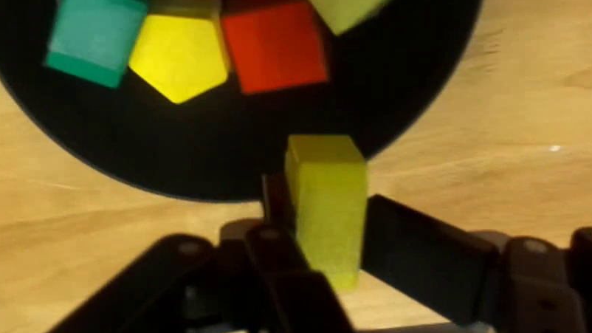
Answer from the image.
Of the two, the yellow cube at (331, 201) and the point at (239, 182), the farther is the point at (239, 182).
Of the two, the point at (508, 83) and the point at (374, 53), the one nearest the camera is the point at (374, 53).
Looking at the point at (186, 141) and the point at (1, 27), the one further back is the point at (186, 141).
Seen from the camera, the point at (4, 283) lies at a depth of 35 centimetres.
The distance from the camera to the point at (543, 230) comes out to 35 centimetres.
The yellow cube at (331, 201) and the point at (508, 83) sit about 18 centimetres from each other.
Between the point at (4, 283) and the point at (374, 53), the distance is 29 centimetres.
